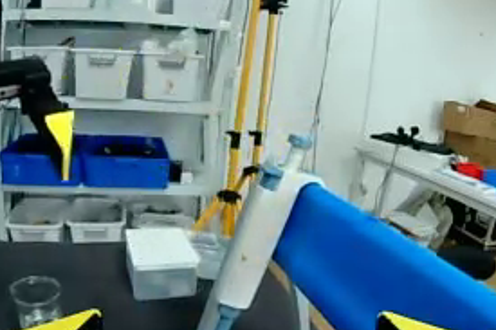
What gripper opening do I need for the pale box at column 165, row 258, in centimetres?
11.2 cm
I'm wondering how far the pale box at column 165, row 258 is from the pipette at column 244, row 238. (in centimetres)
31.9 cm
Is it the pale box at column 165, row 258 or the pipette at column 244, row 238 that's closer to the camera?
the pipette
